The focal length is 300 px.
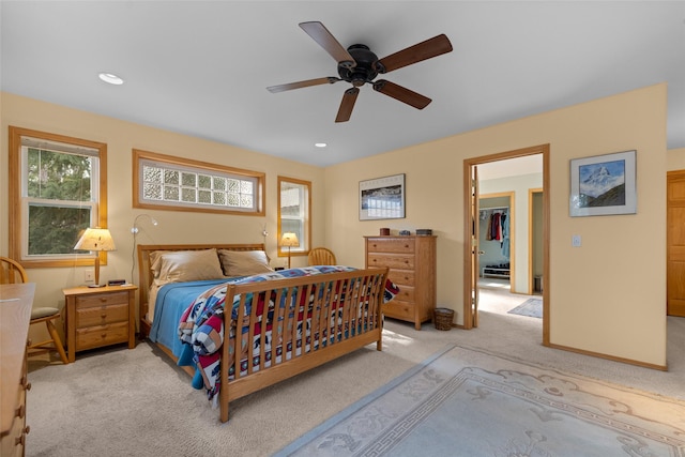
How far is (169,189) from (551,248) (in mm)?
4612

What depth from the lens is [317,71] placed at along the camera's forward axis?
8.04 feet

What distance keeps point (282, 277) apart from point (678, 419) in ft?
9.09

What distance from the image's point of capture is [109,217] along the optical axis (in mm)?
3379

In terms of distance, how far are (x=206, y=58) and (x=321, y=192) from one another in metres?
3.58

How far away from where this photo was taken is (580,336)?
304 cm

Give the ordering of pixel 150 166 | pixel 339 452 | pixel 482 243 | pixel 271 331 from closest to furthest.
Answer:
pixel 339 452 < pixel 271 331 < pixel 150 166 < pixel 482 243

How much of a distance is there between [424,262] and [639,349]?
213cm

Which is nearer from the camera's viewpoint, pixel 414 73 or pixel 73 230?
pixel 414 73

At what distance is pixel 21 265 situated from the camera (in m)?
2.87

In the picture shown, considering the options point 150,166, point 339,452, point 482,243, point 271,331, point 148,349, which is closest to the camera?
point 339,452

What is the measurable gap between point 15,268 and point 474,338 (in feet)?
15.2

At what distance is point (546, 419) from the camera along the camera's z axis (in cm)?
194

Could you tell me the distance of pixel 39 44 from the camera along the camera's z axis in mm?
2111

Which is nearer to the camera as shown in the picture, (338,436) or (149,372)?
(338,436)

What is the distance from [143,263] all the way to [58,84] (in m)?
1.92

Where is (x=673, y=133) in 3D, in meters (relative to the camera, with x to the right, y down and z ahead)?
(4.16, -1.20, 3.79)

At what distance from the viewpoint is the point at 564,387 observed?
2332 millimetres

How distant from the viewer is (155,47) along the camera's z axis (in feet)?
7.02

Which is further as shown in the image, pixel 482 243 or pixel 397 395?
pixel 482 243

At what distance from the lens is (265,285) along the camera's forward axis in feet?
6.59

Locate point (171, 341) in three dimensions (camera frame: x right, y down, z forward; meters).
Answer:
(-1.48, 0.99, 2.62)

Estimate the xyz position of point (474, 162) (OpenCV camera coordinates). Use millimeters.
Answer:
(1684, -846, 3844)
